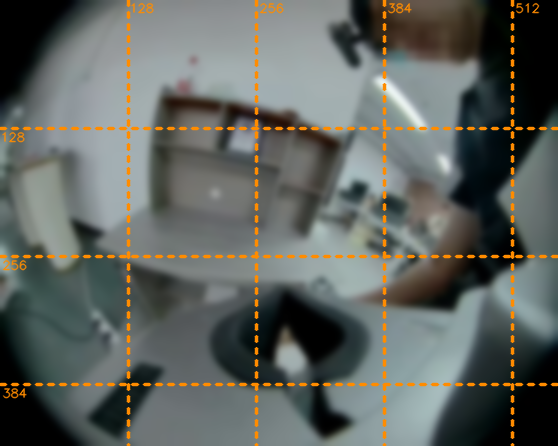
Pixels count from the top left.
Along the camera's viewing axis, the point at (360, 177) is 3.53 m out.
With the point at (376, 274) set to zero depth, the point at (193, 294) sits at -1.18 m.
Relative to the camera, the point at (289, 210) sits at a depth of 0.79 m.
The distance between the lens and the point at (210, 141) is 0.55 m.
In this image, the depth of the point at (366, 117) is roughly 2.30 m.
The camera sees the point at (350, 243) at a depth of 2.67 m.
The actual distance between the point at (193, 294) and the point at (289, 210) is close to 0.79 m.
